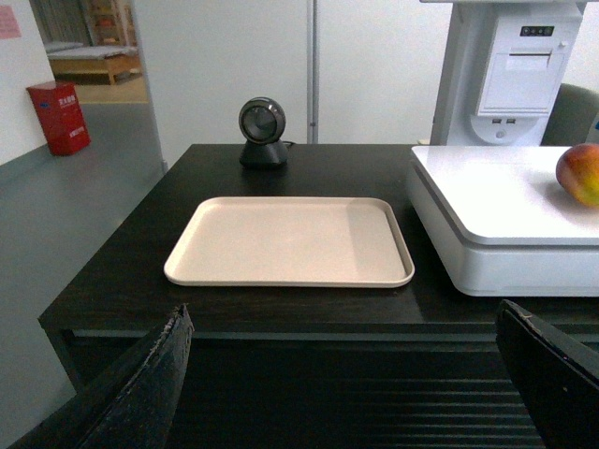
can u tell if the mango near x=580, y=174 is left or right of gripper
right
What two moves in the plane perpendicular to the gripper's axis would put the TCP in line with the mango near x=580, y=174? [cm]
right 29.0 centimetres and down 8.2 centimetres
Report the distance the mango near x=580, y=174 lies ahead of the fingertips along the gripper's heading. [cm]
approx. 30.7 centimetres
